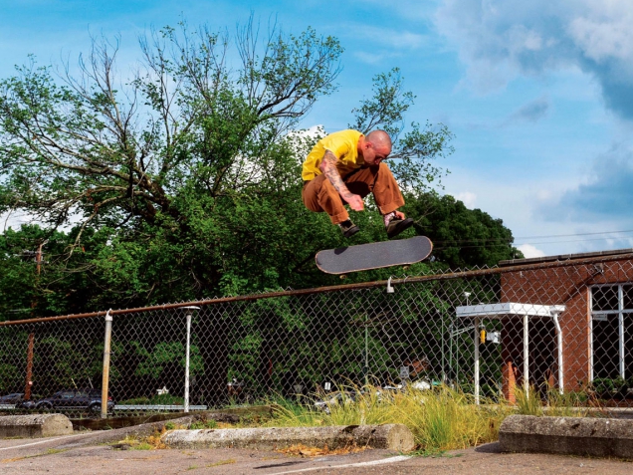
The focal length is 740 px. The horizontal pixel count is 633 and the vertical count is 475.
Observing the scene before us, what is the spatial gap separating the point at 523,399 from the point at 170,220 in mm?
19234

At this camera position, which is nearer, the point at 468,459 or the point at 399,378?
the point at 468,459

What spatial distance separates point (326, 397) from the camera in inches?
247

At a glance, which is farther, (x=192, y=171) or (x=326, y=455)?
(x=192, y=171)

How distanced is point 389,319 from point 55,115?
18181 mm

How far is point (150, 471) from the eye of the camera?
5095 millimetres

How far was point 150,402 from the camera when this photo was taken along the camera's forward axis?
1344cm

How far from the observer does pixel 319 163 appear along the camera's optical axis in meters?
5.73

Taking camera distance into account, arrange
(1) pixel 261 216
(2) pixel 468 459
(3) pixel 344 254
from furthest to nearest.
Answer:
1. (1) pixel 261 216
2. (3) pixel 344 254
3. (2) pixel 468 459

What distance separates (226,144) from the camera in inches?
926

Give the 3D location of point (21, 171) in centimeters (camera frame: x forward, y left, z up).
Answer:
(2409, 952, 212)

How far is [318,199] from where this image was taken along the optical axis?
227 inches

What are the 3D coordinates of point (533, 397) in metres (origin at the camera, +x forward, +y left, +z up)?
(5.25, -1.54, -1.14)

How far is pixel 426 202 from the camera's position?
3079 cm

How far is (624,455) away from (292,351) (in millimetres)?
8360

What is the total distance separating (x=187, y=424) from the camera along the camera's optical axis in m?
6.96

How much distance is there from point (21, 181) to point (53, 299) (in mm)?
4127

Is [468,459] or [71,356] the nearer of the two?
[468,459]

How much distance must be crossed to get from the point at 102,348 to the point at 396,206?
653 centimetres

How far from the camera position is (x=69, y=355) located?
11.0m

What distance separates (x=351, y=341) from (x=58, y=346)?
14.0ft

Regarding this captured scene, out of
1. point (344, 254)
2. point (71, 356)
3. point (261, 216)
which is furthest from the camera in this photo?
point (261, 216)

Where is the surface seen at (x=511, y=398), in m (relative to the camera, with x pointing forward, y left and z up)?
(5.85, -1.54, -1.27)
